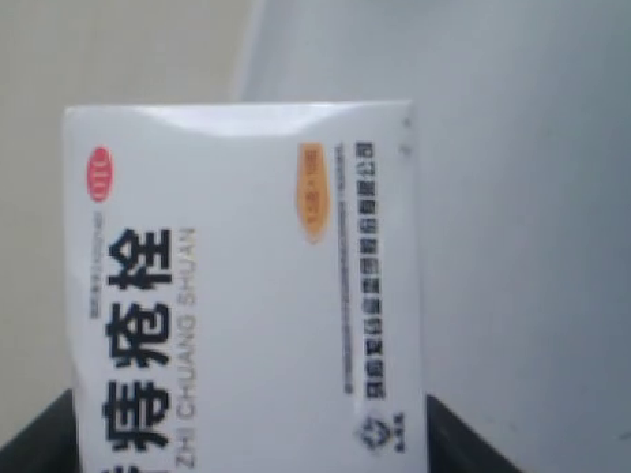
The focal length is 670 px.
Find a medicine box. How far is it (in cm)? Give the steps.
Pixel: (247, 375)
Edges: (75, 370), (420, 355)
Apparent size = sqrt((420 - 75)^2 + (370 - 355)^2) = 345 px
True size ≈ 4.8 cm
Depth = focal length * true size / apparent size = 670 * 4.8 / 345 = 9.3 cm
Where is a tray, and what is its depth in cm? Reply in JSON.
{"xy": [553, 237], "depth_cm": 21.2}
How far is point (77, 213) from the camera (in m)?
0.095
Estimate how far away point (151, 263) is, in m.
0.094
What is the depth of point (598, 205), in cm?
20.7
